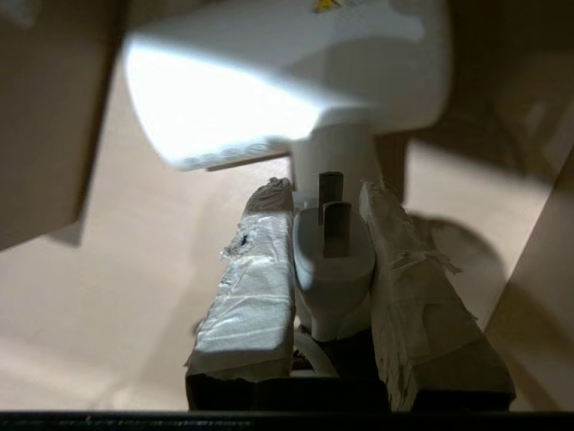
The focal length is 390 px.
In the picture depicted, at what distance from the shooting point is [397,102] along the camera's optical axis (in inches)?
6.69

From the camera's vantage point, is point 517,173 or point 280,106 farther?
point 517,173

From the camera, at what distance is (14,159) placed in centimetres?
19.7

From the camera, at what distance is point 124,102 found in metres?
0.25

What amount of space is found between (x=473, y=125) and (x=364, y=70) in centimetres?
11.5

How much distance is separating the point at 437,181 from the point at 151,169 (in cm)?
18.7

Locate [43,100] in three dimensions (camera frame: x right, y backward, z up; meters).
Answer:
(-0.127, -0.201, 0.060)

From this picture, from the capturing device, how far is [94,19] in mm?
213

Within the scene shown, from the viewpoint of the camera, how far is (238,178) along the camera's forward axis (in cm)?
25.5

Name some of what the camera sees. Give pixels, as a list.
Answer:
- handle (333, 263)

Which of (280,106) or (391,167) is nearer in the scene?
(280,106)

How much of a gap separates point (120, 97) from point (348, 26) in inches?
6.34

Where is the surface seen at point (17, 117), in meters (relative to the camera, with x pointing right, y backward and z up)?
(-0.132, -0.189, 0.048)

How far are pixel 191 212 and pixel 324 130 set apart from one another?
12.4 cm

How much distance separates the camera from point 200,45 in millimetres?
168

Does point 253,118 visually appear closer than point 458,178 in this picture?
Yes

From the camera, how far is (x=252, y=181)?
254mm

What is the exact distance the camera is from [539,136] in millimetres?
242
